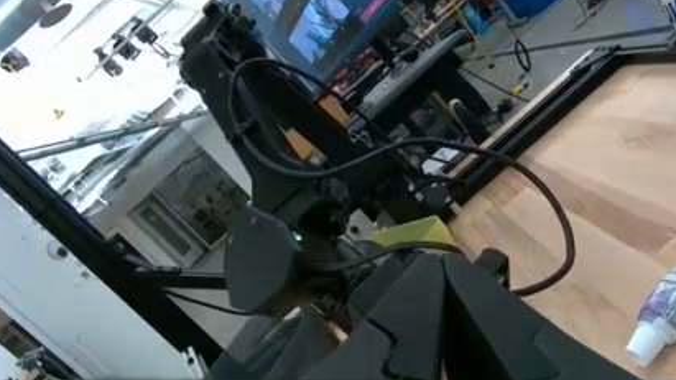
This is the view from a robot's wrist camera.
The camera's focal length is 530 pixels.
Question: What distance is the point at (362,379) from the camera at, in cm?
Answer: 5.8 centimetres

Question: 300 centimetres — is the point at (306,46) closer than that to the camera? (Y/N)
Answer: Y

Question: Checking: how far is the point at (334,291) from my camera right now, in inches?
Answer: 16.2 inches

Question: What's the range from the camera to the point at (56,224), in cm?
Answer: 76.4 centimetres

